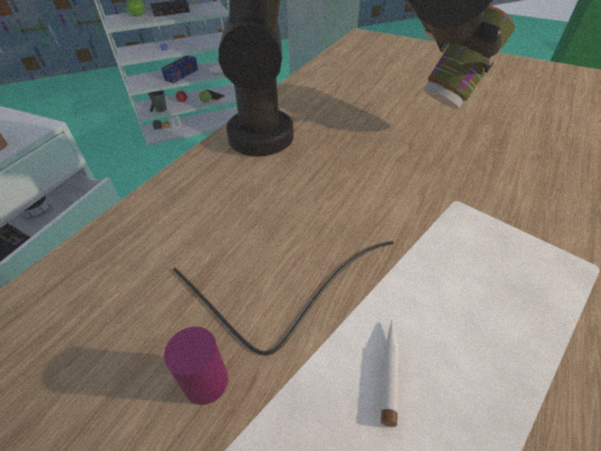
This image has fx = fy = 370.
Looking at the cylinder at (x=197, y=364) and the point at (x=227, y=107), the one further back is the point at (x=227, y=107).
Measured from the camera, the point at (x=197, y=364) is 33.7 centimeters away.
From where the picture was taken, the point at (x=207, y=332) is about 35.9 centimeters away.
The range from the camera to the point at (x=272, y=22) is 56.4 centimeters.
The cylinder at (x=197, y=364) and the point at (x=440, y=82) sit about 58.6 centimeters from each other.
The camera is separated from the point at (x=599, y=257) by 51.3 centimeters.
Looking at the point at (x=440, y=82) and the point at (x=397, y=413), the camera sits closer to the point at (x=397, y=413).
